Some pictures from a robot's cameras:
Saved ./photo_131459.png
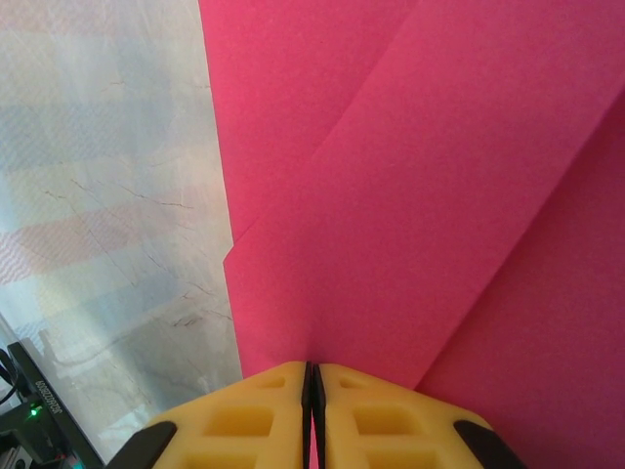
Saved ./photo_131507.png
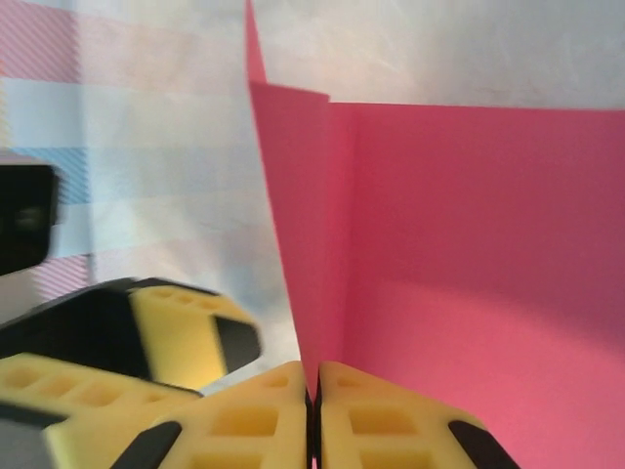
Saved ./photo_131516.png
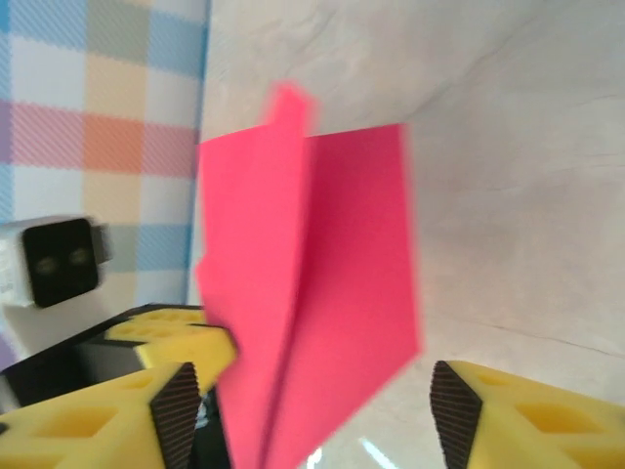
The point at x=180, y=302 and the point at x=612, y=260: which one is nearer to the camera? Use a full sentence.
Of the point at x=180, y=302 and the point at x=612, y=260, the lower depth value goes to the point at x=612, y=260.
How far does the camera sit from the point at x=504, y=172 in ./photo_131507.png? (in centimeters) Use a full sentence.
The depth at the point at x=504, y=172 in ./photo_131507.png is 10.1 cm.
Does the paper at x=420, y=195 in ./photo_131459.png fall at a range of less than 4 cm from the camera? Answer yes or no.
no
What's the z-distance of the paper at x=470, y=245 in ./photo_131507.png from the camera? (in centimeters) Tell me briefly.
The paper at x=470, y=245 in ./photo_131507.png sits 10.9 cm from the camera.
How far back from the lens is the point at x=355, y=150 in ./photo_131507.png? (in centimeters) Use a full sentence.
The point at x=355, y=150 in ./photo_131507.png appears at a camera distance of 13.0 cm.
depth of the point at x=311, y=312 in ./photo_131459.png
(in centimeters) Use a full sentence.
Along the camera's viewing axis, the point at x=311, y=312 in ./photo_131459.png is 8.7 cm out.
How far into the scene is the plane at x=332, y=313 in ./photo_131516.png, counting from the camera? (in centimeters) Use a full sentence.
From where the picture was taken, the plane at x=332, y=313 in ./photo_131516.png is about 15.6 cm away.
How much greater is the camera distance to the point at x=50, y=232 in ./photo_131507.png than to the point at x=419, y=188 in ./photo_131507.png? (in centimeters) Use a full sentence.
The distance from the camera to the point at x=50, y=232 in ./photo_131507.png exceeds that to the point at x=419, y=188 in ./photo_131507.png by 3.9 cm.
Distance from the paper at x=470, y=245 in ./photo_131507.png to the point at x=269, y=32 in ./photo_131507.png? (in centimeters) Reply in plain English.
Straight-line distance, the point at x=269, y=32 in ./photo_131507.png to the paper at x=470, y=245 in ./photo_131507.png: 13.3 cm.
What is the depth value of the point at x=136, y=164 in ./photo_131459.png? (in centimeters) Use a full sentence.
Relative to the camera, the point at x=136, y=164 in ./photo_131459.png sits at a depth of 12.2 cm.
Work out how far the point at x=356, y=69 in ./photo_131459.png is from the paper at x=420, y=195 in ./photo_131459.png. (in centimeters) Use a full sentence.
The straight-line distance between the point at x=356, y=69 in ./photo_131459.png and the paper at x=420, y=195 in ./photo_131459.png is 2.4 cm.
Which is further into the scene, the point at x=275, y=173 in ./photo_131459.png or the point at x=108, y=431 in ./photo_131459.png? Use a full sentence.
Between the point at x=275, y=173 in ./photo_131459.png and the point at x=108, y=431 in ./photo_131459.png, the one lying at greater depth is the point at x=108, y=431 in ./photo_131459.png.
